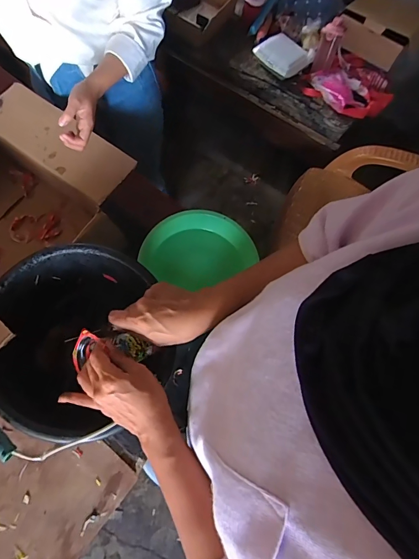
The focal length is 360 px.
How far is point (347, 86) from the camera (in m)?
1.382
